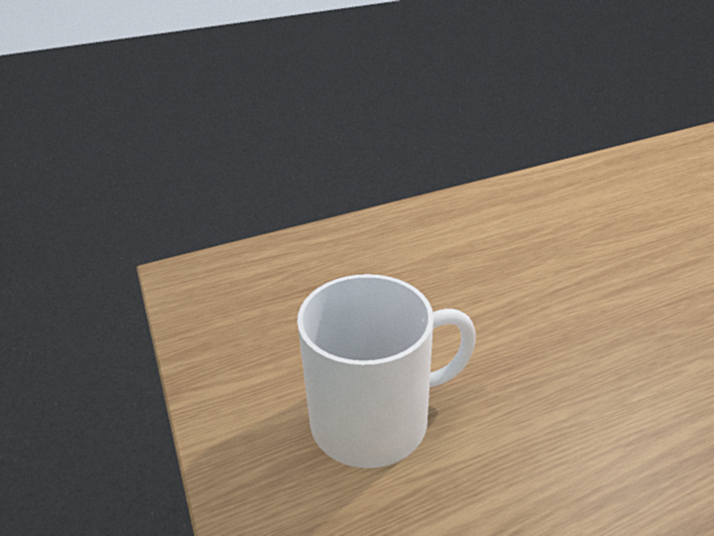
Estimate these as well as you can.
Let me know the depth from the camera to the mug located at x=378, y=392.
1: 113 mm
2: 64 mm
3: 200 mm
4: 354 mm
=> 4
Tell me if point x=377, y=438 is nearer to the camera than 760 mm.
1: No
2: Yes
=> 2
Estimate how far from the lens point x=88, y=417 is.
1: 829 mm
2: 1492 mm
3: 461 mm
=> 2
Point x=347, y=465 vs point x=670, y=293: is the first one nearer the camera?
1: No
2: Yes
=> 2
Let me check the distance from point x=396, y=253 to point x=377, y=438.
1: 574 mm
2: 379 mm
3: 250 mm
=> 3
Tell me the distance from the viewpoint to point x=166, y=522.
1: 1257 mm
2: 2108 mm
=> 1
